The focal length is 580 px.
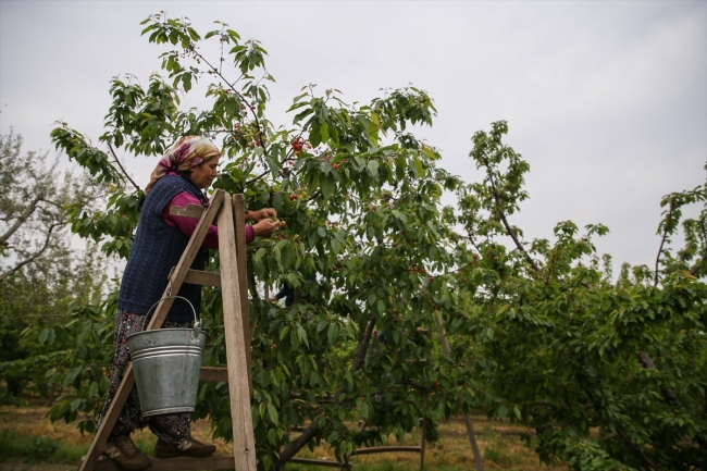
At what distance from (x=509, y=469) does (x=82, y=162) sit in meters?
6.59

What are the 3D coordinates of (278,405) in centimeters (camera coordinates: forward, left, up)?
(402, 52, -118)

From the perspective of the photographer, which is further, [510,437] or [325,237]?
[510,437]

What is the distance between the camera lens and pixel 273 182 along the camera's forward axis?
3.99 m

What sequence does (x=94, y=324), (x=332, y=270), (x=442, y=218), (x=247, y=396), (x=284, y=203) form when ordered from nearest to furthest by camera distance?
(x=247, y=396) → (x=284, y=203) → (x=94, y=324) → (x=332, y=270) → (x=442, y=218)

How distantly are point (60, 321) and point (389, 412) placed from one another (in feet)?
39.4

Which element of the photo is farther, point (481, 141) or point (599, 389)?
point (481, 141)

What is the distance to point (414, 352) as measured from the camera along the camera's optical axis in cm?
558

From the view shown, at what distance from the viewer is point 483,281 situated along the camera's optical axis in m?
5.58

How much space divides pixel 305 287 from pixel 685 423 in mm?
3664

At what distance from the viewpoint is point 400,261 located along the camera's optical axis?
16.9 feet

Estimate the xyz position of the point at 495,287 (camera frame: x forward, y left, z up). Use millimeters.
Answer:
(6082, -1499, -551)

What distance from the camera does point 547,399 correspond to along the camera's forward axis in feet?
19.1

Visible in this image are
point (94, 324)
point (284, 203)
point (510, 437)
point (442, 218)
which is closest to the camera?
point (284, 203)

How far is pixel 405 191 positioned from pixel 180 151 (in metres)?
2.93

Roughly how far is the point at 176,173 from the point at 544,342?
4.21m

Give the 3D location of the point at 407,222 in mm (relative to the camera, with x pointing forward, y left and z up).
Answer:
(4840, -452, 110)

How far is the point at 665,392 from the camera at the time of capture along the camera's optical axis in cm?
623

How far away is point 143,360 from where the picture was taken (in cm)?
231

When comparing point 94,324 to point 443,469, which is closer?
point 94,324

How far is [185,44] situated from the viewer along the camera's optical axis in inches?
183

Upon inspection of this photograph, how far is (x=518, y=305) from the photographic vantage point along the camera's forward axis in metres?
5.66

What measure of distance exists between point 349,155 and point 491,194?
5.67 meters
